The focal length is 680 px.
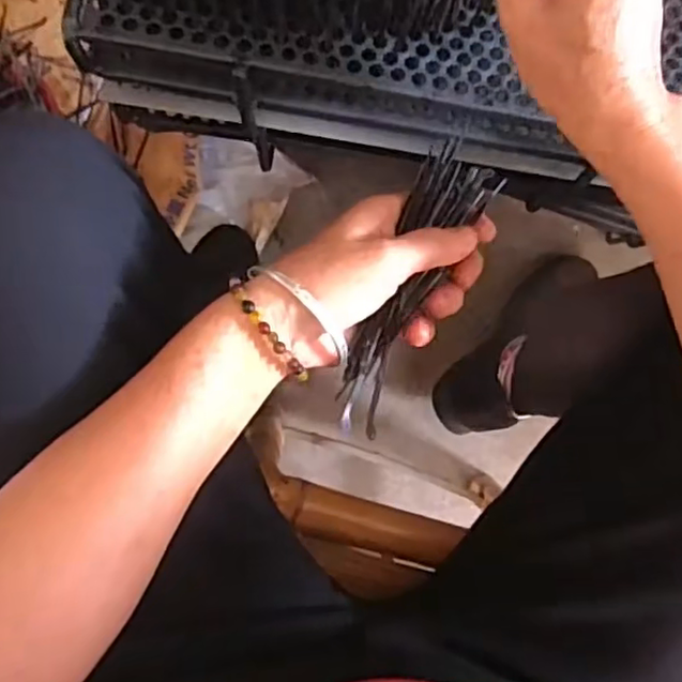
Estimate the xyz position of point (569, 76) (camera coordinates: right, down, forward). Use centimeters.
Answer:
(9.3, -10.8, 26.1)

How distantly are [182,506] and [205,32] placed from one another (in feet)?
0.791

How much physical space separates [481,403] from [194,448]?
438mm

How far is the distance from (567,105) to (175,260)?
21.8 centimetres

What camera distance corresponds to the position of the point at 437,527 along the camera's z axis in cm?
52.4

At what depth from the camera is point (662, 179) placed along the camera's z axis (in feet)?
0.869

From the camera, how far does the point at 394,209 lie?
34.7cm

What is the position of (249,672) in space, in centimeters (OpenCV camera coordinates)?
(-5.0, 19.0, 41.6)

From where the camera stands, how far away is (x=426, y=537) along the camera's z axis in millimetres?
519

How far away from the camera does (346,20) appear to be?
1.190 feet

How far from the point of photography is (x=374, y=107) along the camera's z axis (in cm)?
39.1

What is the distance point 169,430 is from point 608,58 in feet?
0.785

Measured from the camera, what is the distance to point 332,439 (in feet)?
2.494

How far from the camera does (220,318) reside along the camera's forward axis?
12.48 inches

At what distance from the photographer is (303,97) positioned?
1.301 ft

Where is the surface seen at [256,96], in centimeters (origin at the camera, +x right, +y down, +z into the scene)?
(-4.7, -14.3, 38.9)
